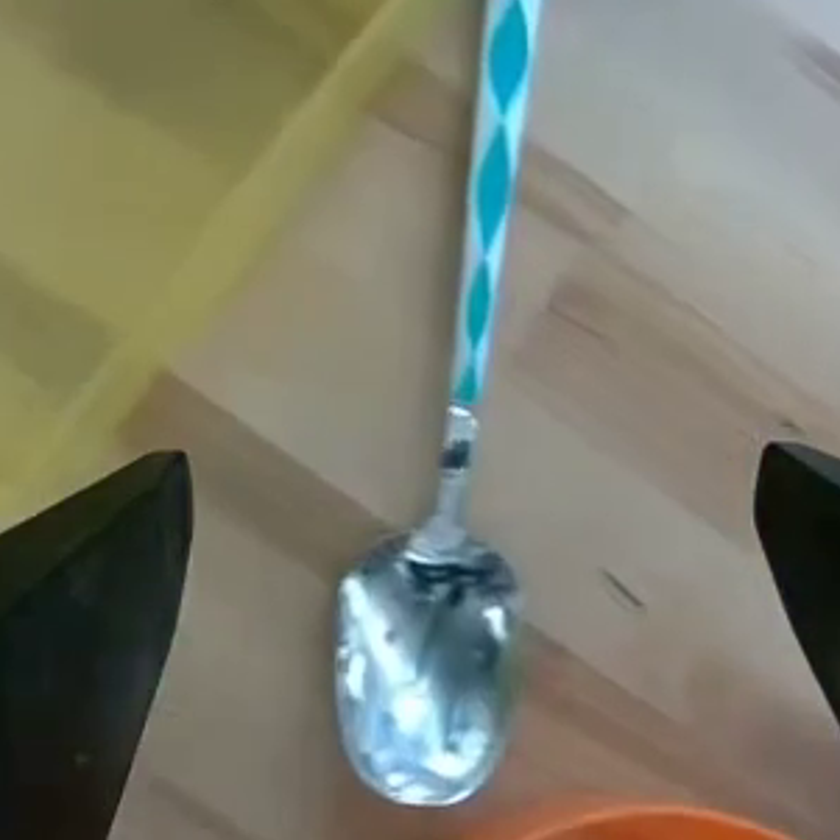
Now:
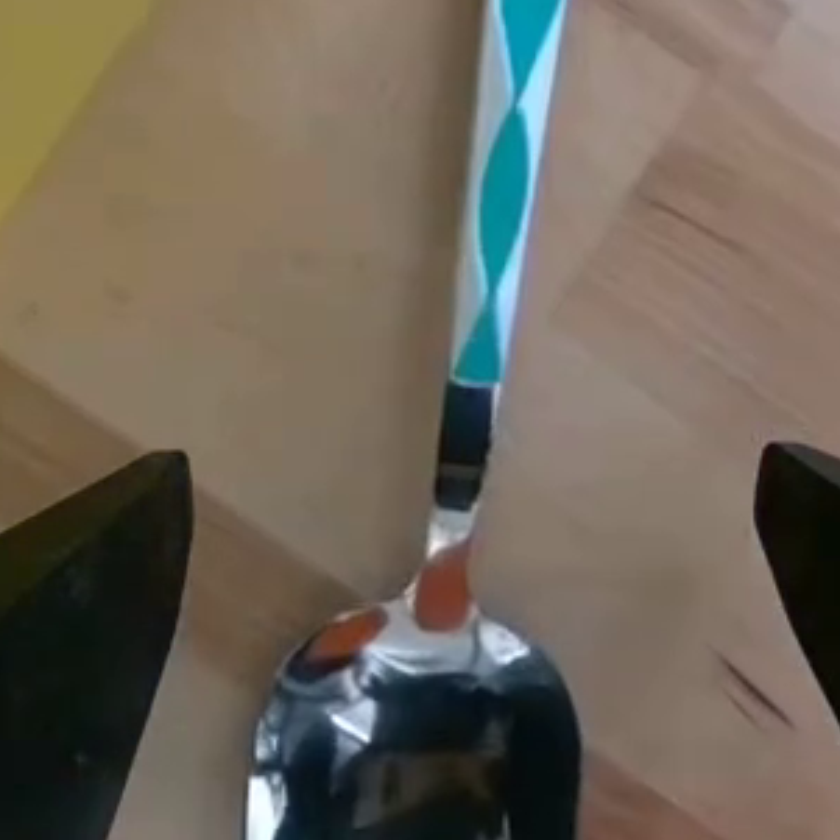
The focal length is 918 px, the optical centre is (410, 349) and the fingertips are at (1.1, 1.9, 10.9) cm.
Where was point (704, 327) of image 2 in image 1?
[584, 378]
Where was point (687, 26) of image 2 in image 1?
[574, 220]
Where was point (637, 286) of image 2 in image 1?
[547, 355]
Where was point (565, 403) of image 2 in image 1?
[508, 419]
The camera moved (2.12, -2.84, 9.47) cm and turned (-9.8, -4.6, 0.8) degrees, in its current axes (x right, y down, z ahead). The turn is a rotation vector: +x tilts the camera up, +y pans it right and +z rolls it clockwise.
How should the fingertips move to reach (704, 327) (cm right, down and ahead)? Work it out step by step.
In image 1: (584, 378)
Lens distortion: small
With the camera's turn undone = (584, 378) rotated by (9.8, 4.6, -0.8) degrees = (663, 216)
Shift in y = 216 - 327 = -111 px
Pixels from centre = 216 - 349 = -133 px
Depth = (focal length * move down - pixels from centre * move ahead) / shift = (918 * (-2.84) - (-133) * 9.47) / (-111) = (-2607.12 - (-1259.51)) / (-111) = -1347.61 / (-111) = 12.1 cm
Right of the camera = (x - centre x) * depth / focal length = (704 - 410) * 12.1 / 918 = 3.9 cm
Down from the camera = (y - centre y) * depth / focal length = (327 - 349) * 12.1 / 918 = -0.3 cm
Offset = (right, down, depth) - fingertips = (3.9, -0.3, 12.1) - (1.1, 1.9, 10.9) = (2.8, -2.2, 1.2) cm
Between the fingers? no
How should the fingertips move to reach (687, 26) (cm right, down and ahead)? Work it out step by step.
In image 1: (574, 220)
Lens distortion: small
With the camera's turn undone = (574, 220) rotated by (9.8, 4.6, -0.8) degrees = (657, 47)
Shift in x = 657 - 687 = -30 px
Pixels from centre = 657 - 410 = 247 px
Depth = (focal length * move right - pixels from centre * move ahead) / shift = (918 * 2.12 - 247 * 9.47) / (-30) = (1946.16 - 2339.09) / (-30) = -392.93 / (-30) = 13.1 cm
Right of the camera = (x - centre x) * depth / focal length = (687 - 410) * 13.1 / 918 = 4.0 cm
Down from the camera = (y - centre y) * depth / focal length = (26 - 349) * 13.1 / 918 = -4.6 cm
Offset = (right, down, depth) - fingertips = (4.0, -4.6, 13.1) - (1.1, 1.9, 10.9) = (2.9, -6.5, 2.2) cm
Between the fingers? no
